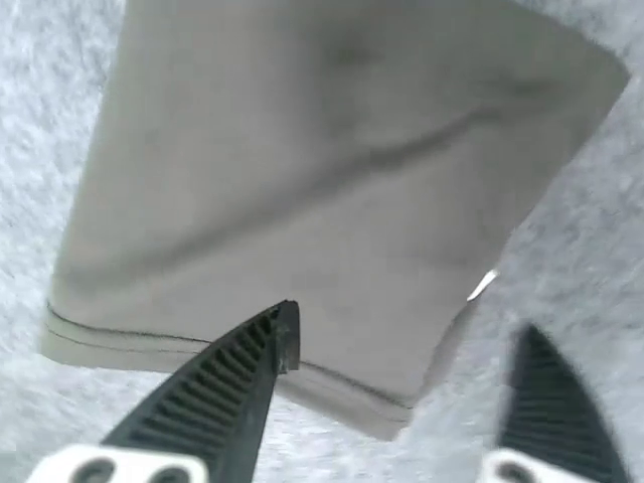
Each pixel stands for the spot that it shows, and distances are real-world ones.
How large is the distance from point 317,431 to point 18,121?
19.2 cm

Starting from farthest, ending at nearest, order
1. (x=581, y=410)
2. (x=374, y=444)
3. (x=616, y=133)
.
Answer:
1. (x=374, y=444)
2. (x=616, y=133)
3. (x=581, y=410)

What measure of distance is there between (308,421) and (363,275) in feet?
0.283

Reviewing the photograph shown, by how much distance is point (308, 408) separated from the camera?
0.225m

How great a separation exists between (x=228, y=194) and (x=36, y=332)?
0.400 feet

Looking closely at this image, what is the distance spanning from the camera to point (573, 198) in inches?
7.02

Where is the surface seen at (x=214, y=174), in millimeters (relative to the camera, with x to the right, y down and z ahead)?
(-46, -26, 178)

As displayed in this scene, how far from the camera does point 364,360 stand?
21.3 centimetres

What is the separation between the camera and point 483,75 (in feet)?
0.534

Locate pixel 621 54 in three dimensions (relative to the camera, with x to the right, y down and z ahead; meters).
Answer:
(0.101, -0.065, 0.158)

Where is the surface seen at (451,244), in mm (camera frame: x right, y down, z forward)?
(50, 1, 188)

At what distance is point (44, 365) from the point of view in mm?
222

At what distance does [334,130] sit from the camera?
0.561ft

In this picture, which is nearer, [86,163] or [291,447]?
[86,163]

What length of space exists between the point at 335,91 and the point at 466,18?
5.1cm

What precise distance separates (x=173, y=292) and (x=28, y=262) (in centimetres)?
6.6

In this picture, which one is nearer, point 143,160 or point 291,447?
point 143,160

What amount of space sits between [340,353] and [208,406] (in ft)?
0.415

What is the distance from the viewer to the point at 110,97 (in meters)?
0.172

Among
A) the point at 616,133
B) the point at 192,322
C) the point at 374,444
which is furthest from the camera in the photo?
the point at 374,444

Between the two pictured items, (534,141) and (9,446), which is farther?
(9,446)

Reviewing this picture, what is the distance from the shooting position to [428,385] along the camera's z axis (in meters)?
0.217

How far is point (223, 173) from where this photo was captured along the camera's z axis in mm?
178
